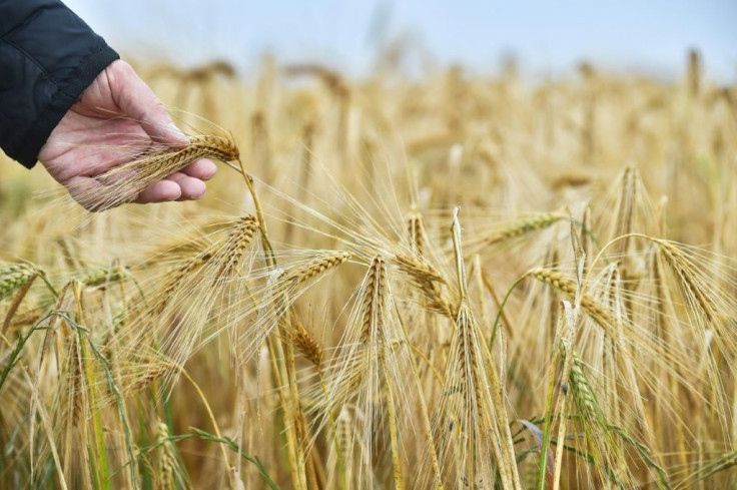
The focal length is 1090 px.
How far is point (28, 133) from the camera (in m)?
0.942
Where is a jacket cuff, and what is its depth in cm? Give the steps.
Position in the image: (63, 103)
Edge pixels: (18, 160), (108, 46)
Span in pixels = sqrt((108 - 18)^2 + (160 - 46)^2) = 145 px
Actual span: about 12.5 cm
Depth = focal length * actual span / span in pixels = 1090 * 12.5 / 145 = 94.0 cm
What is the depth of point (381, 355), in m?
0.828
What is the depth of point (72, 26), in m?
0.942
